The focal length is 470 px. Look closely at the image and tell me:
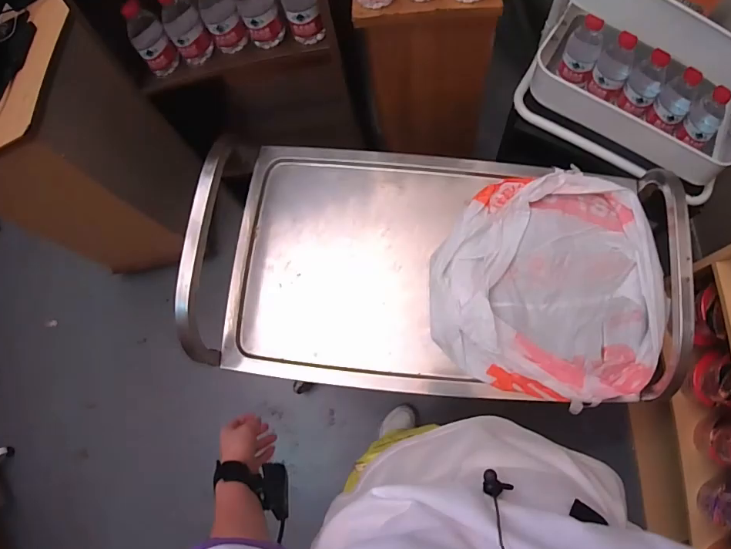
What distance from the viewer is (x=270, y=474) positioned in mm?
545

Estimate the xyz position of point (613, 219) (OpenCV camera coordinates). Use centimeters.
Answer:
(41.0, -9.2, 70.7)

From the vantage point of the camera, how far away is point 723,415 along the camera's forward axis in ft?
2.588

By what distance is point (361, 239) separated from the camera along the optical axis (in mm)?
778

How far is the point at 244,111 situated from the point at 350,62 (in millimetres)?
589

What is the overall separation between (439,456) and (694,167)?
66.8 cm

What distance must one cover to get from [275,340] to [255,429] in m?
0.179

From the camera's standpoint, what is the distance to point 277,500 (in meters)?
0.519

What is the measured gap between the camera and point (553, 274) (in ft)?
2.335

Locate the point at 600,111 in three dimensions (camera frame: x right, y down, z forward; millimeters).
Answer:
(388, -283, 698)

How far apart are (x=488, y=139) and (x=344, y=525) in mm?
836

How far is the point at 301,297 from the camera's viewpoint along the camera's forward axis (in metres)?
0.765

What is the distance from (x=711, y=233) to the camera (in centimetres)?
136.5

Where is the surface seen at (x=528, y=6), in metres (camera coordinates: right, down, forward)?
(0.260, -0.477, 0.701)

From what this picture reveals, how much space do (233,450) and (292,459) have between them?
82.4 centimetres

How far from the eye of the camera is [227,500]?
0.480m

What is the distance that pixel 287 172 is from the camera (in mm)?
832
